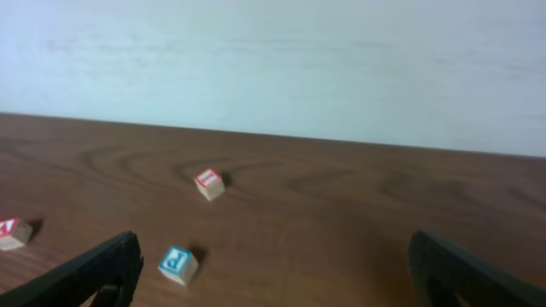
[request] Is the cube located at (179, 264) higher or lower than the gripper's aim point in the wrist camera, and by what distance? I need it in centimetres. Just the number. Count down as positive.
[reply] +17.8
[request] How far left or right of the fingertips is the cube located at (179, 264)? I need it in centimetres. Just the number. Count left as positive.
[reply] +10.6
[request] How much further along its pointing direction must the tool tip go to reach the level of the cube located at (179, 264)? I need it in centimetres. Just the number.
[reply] 16.2
